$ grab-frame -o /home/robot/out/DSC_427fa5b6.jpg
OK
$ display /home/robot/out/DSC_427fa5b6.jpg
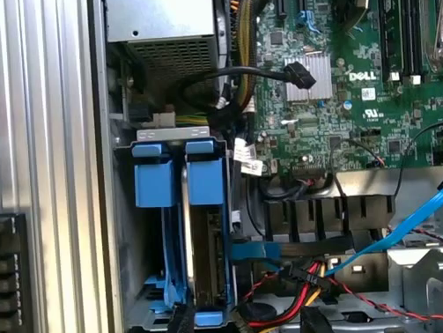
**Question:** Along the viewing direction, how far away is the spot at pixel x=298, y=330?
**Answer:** 9.5 inches

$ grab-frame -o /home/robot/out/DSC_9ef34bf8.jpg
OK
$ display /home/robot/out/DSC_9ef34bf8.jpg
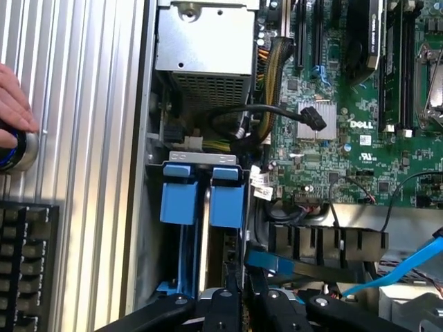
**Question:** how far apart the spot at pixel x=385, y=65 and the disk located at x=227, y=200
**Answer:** 10.6 inches

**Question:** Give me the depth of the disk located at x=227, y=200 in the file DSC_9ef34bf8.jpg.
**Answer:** 7.1 inches

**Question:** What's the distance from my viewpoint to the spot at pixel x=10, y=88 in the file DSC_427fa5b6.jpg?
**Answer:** 14.8 inches

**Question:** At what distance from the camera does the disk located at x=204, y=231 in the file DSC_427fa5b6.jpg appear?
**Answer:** 8.5 inches

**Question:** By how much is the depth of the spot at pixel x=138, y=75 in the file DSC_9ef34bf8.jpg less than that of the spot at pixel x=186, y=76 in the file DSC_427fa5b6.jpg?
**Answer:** 4.1 inches

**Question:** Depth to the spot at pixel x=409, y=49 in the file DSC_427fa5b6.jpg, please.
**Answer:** 13.3 inches

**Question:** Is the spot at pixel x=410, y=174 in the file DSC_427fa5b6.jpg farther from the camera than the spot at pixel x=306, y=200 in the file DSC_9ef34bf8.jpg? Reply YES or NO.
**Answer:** YES

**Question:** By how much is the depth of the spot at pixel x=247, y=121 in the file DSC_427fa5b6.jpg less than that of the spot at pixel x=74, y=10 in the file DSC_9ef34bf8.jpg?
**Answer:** 2.3 inches

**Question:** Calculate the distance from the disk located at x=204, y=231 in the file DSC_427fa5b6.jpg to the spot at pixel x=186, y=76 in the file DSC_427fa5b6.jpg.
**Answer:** 5.0 inches

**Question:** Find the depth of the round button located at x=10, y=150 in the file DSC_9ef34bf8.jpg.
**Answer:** 12.4 inches

